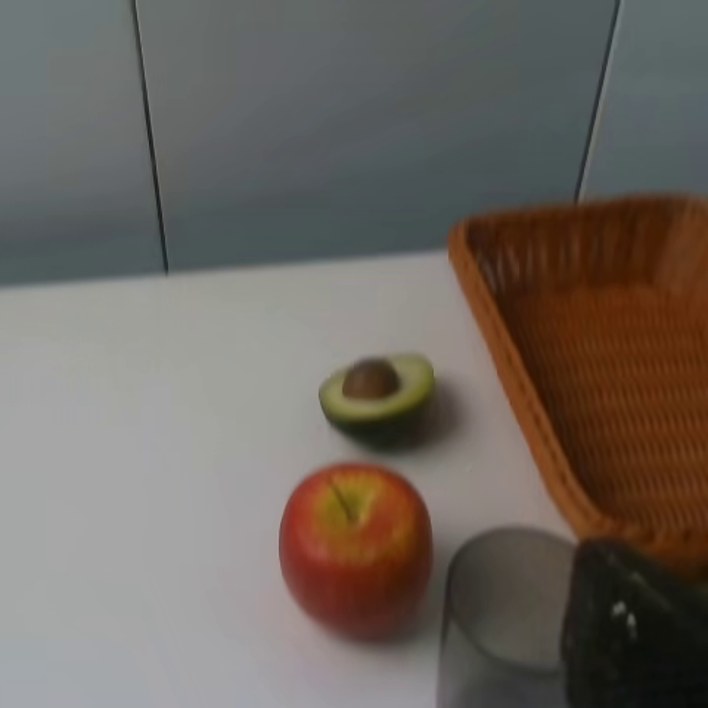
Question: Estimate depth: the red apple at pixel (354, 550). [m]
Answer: 0.429 m

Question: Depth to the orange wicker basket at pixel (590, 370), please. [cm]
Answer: 58.5 cm

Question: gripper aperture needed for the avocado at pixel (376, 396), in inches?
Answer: 2.6 in

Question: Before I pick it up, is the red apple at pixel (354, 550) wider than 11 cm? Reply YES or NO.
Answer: NO

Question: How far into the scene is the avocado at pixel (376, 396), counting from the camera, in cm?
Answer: 54.1 cm

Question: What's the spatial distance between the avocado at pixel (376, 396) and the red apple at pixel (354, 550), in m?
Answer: 0.135 m

